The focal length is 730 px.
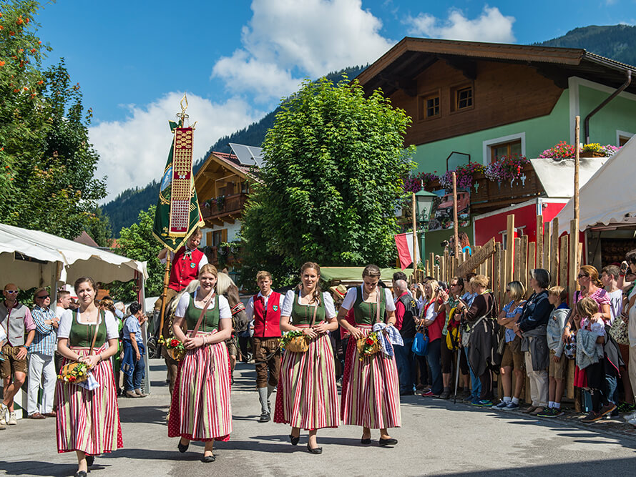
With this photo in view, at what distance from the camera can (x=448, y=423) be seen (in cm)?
914

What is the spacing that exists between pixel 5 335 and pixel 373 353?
19.0ft

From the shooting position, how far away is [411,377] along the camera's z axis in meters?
13.0

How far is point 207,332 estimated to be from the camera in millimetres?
7240

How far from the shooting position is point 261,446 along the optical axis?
7.84 meters

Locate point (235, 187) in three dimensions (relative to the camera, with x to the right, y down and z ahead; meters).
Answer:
(-5.00, -3.11, 43.81)

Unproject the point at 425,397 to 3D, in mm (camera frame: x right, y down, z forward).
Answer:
(1823, 2698, 12308)

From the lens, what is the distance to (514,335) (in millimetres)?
10375

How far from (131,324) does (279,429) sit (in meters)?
6.76

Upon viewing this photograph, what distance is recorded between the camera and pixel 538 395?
9849 millimetres

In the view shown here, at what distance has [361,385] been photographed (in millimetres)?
7691

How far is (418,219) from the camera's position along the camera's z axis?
19.0 meters

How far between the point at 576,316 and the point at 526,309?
789mm

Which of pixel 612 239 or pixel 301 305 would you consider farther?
pixel 612 239

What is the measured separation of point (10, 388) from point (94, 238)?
6679 centimetres

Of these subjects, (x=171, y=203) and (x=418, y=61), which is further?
(x=418, y=61)

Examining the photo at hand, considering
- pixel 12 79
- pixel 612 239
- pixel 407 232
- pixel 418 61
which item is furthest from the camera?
pixel 418 61

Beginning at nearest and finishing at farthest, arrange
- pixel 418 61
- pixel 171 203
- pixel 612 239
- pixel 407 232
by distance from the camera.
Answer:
pixel 171 203, pixel 612 239, pixel 407 232, pixel 418 61

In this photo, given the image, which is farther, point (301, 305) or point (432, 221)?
point (432, 221)

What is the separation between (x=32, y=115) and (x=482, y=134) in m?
14.6

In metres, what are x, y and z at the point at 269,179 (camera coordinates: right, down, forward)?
(-1.61, -1.95, 24.11)

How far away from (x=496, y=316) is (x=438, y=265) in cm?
462

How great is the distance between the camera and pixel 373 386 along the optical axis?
762 cm
